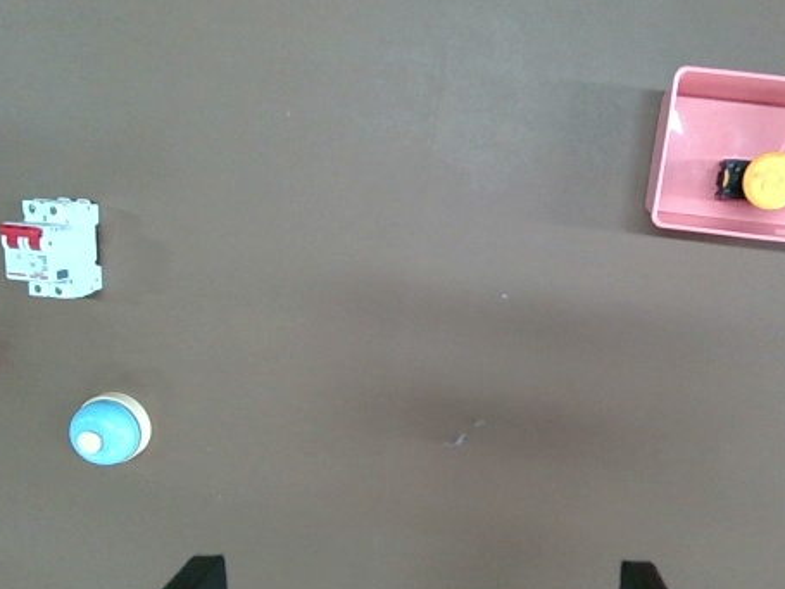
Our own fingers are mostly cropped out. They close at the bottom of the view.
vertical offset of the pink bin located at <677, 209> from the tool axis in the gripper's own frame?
116 millimetres up

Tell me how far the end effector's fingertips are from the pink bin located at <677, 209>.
443 millimetres

